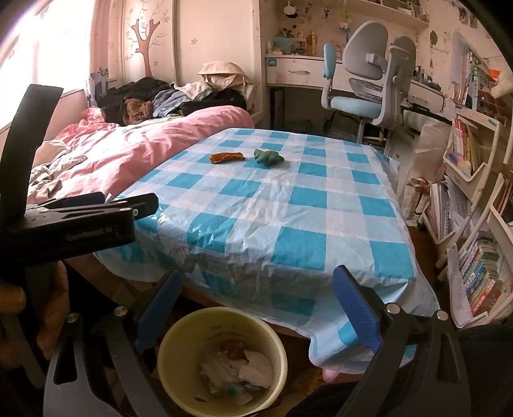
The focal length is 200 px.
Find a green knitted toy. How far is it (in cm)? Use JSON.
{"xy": [268, 158], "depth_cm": 37.4}
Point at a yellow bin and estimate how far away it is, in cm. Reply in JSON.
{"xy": [193, 336], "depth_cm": 32.7}
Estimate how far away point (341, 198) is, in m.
0.288
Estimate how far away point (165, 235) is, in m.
0.251
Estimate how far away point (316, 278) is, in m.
0.193
